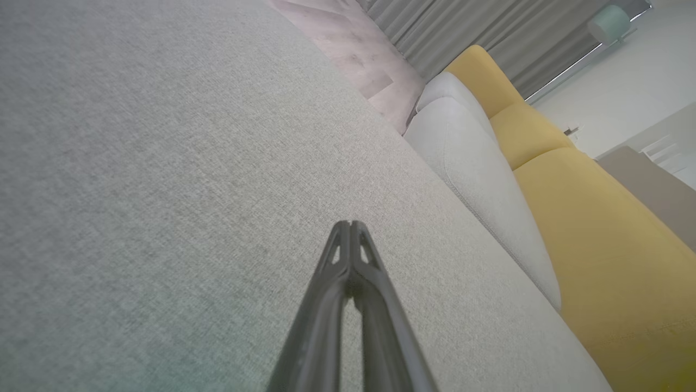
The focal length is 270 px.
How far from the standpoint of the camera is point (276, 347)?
0.412ft

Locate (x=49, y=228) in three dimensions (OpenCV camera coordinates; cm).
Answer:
(-11.1, 0.8, 9.4)

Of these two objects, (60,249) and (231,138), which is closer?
(60,249)

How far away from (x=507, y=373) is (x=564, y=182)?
4.008 ft

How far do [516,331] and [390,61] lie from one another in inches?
102.95

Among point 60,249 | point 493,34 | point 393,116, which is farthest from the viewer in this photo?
point 493,34

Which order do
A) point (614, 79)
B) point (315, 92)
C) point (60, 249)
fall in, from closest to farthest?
point (60, 249) → point (315, 92) → point (614, 79)

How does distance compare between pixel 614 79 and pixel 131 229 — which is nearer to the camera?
pixel 131 229

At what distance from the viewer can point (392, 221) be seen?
0.232m

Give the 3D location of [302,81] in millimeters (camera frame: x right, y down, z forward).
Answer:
(-46, -130, 271)

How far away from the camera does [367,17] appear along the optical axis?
2.881 meters

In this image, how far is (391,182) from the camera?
0.270 metres

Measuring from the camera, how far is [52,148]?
105 millimetres

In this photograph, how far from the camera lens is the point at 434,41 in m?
2.943

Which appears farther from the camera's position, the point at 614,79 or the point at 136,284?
the point at 614,79

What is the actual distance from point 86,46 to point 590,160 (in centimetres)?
162.1

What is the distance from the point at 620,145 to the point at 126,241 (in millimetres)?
2096

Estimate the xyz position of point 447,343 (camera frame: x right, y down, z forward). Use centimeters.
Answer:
(7.5, 10.2, 19.9)

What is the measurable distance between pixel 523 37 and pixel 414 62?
1.134 meters

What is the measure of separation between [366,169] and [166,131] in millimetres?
159

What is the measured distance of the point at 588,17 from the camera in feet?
7.870

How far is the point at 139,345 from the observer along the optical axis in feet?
0.317

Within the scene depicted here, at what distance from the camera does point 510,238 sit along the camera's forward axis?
0.647m
